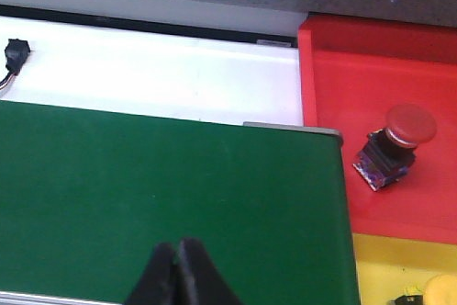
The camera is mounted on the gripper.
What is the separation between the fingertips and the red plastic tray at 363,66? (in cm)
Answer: It measures 43.2 centimetres.
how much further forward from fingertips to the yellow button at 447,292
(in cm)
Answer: Roughly 12.8 centimetres.
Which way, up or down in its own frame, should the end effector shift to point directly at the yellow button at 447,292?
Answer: Move the gripper down.
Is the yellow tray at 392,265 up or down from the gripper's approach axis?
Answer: Shift down.
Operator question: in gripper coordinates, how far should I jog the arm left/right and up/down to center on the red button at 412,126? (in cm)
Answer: It's 17.8 centimetres right and 2.9 centimetres down.
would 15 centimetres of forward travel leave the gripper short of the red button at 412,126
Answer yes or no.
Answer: Yes
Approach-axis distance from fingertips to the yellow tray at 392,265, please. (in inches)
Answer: Around 7.9 inches forward.
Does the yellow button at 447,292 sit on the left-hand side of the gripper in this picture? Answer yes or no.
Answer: No
